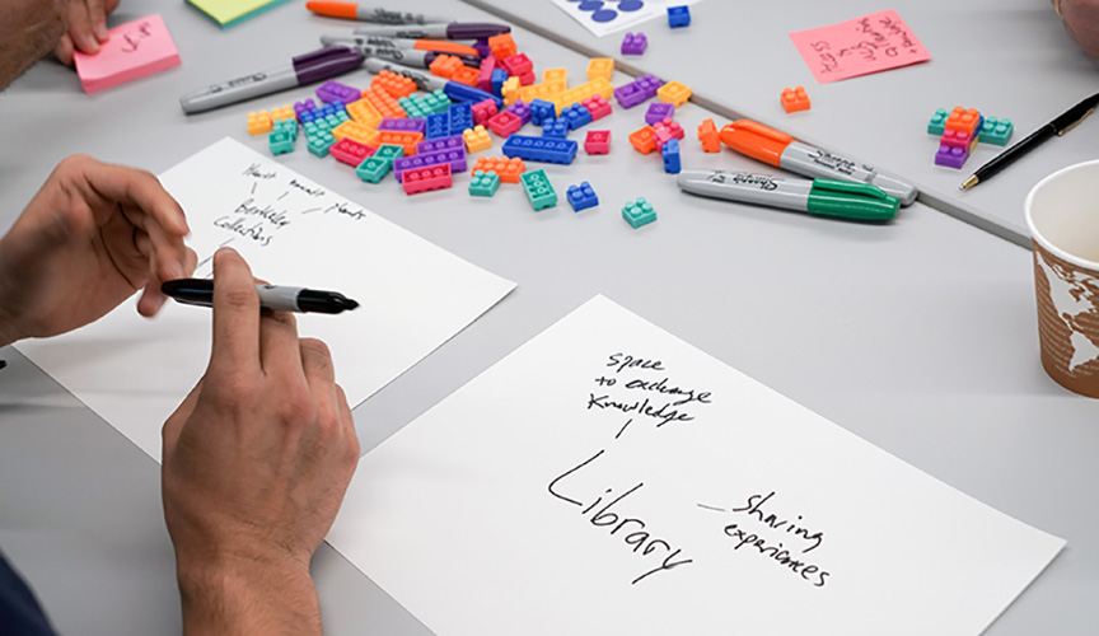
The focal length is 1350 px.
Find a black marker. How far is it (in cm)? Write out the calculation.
Pixel: (267, 297)
Opposite edges: (160, 289), (356, 304)
Apparent size = √((356 − 160)² + (304 − 289)²) = 197 px
Real size ≈ 10.3 cm
Depth = focal length × real size ÷ apparent size = 1350 × 10.3 ÷ 197 = 70.6 cm
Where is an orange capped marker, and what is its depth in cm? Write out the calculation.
Pixel: (805, 158)
Opposite edges: (721, 130), (915, 193)
Apparent size = √((915 − 721)² + (193 − 130)²) = 204 px
Real size ≈ 13.3 cm
Depth = focal length × real size ÷ apparent size = 1350 × 13.3 ÷ 204 = 88.0 cm
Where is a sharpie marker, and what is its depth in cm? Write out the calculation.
Pixel: (793, 193)
Opposite edges: (676, 181), (897, 206)
Apparent size = √((897 − 676)² + (206 − 181)²) = 222 px
Real size ≈ 14.1 cm
Depth = focal length × real size ÷ apparent size = 1350 × 14.1 ÷ 222 = 85.7 cm
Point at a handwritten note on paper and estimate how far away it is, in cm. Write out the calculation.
Pixel: (289, 257)
Opposite edges: (26, 352), (510, 284)
Apparent size = √((510 − 26)² + (352 − 284)²) = 489 px
Real size ≈ 30.5 cm
Depth = focal length × real size ÷ apparent size = 1350 × 30.5 ÷ 489 = 84.2 cm
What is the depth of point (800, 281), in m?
0.82
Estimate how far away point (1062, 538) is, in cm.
67.5
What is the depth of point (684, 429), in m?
0.74
